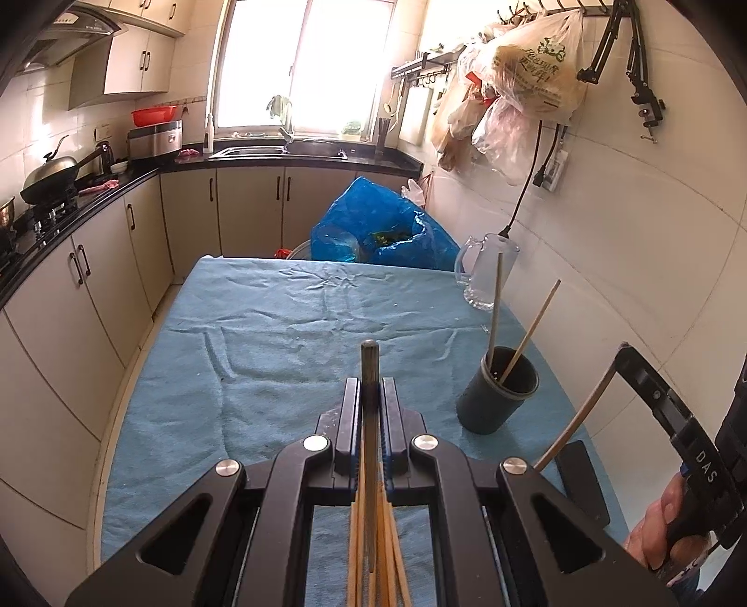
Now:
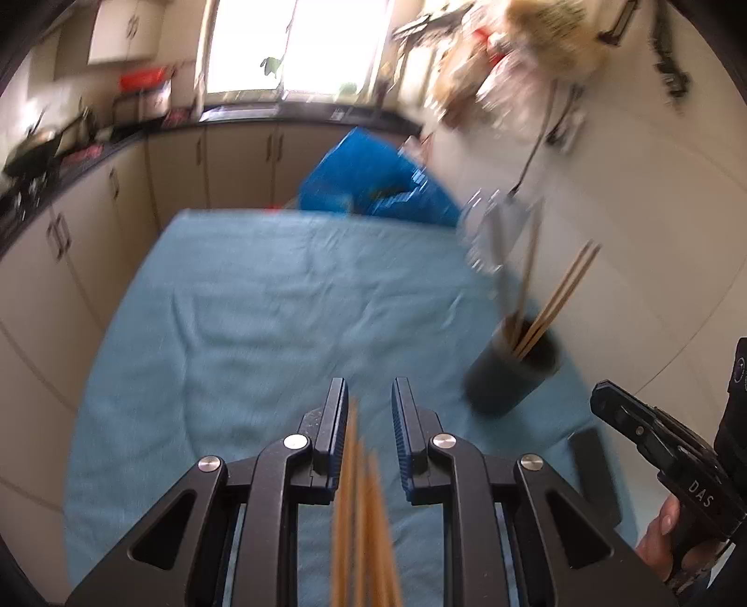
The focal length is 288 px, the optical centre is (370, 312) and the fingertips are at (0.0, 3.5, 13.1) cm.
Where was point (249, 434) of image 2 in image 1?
[279, 448]
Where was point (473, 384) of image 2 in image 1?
[465, 405]
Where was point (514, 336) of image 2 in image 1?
[501, 362]
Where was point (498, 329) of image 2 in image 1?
[486, 356]
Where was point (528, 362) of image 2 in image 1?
[511, 384]
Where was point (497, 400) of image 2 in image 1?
[486, 418]
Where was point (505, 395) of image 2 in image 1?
[494, 413]
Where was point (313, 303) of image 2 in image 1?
[330, 339]
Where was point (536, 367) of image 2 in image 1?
[519, 388]
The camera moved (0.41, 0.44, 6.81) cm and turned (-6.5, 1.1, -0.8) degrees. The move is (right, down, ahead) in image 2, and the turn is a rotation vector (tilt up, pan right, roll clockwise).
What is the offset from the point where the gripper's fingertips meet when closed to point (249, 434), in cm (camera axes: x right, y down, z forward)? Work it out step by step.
Same point in image 1: (279, 448)
Lens distortion: too large to triangulate
Estimated depth ≈ 23.9 cm
Right of the camera ≈ -11.6 cm
Down from the camera ≈ 11.6 cm
From the fingertips = (right, down, depth) - fingertips = (-11.6, 11.6, 23.9) - (0.0, 3.5, 13.1) = (-11.6, 8.1, 10.8) cm
Between the fingers? no
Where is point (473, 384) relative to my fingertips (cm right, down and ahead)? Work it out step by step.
Same point in image 1: (465, 405)
Lens distortion: too large to triangulate
Estimated depth ≈ 30.3 cm
Right of the camera ≈ 11.6 cm
Down from the camera ≈ 8.1 cm
From the fingertips = (right, down, depth) - fingertips = (11.6, 8.1, 30.3) - (0.0, 3.5, 13.1) = (11.6, 4.6, 17.2) cm
Between the fingers? no
